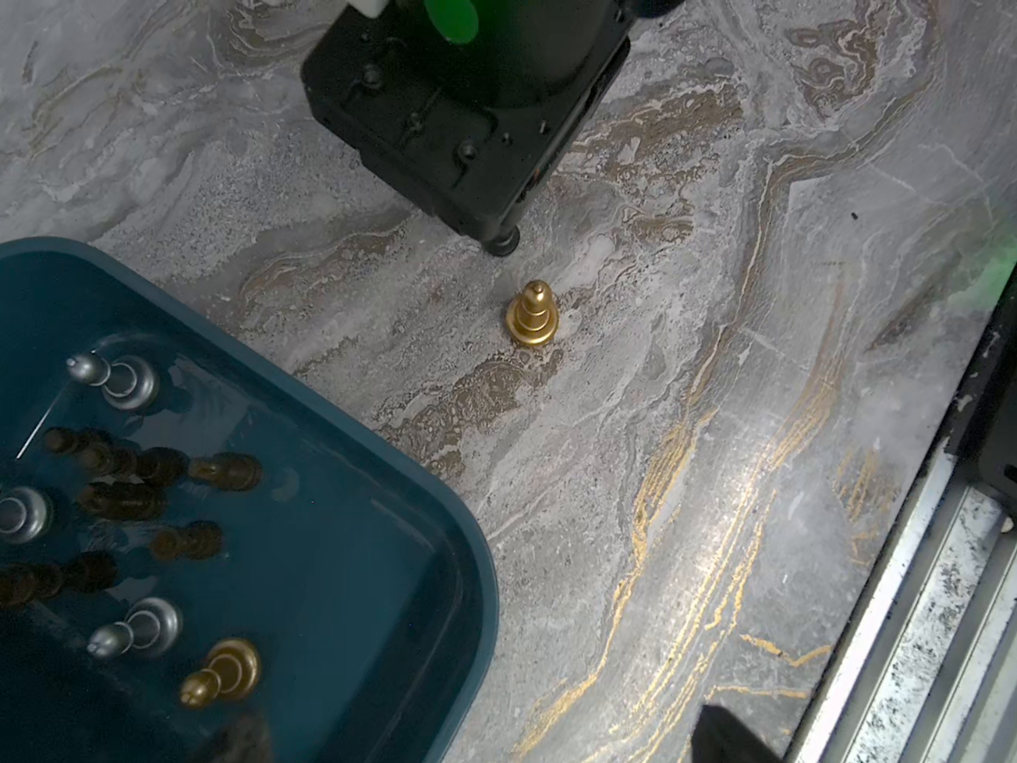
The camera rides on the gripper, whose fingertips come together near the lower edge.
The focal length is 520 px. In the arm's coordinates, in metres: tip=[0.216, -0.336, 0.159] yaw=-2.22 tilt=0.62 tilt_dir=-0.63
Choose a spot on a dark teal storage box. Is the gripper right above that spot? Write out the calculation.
Dark teal storage box: at (352, 576)
Going straight down, the gripper lands at: (488, 644)
Offset right in the image ≈ -0.062 m
Offset up in the image ≈ 0.016 m
Image right, in the arm's axes = (cos(yaw), sin(yaw)) = (cos(-2.22), sin(-2.22)) = (-0.605, -0.797)
Image up, in the arm's axes = (-sin(yaw), cos(yaw)) = (0.797, -0.605)
Move = offset right × image right + offset up × image up = -0.062 × (-0.605, -0.797) + 0.016 × (0.797, -0.605) = (0.050, 0.040) m
Goal = tip + move = (0.216, -0.336) + (0.050, 0.040) = (0.266, -0.296) m
Length of the move = √(0.050² + 0.040²) = 0.064 m
Lined up (within 0.02 m)? 0.064 ≥ 0.02, so no
